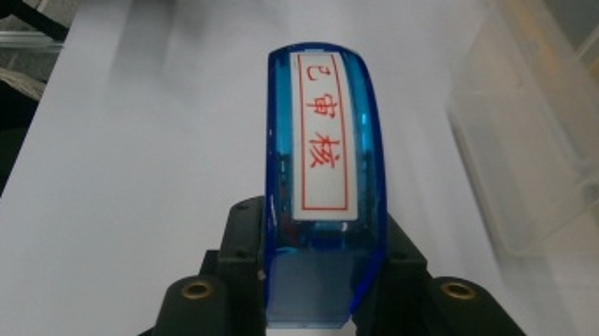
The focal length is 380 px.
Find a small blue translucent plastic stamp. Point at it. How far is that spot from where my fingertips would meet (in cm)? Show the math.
Where the fingertips would meet: pixel (297, 231), depth ≈ 11.2 cm
Small blue translucent plastic stamp: pixel (326, 189), depth ≈ 6.9 cm
Ahead = object depth − fingertip depth = 6.9 − 11.2 = -4.3 cm
Right of the fingertips ≈ 0.2 cm
Down from the fingertips ≈ -1.0 cm
Straight-line distance = √(ahead² + right² + down²) = √((-4.3)² + 0.2² + (-1.0)²) = 4.4 cm
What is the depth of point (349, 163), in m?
0.070
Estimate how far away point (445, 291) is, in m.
0.071
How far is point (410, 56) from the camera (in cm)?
29.0
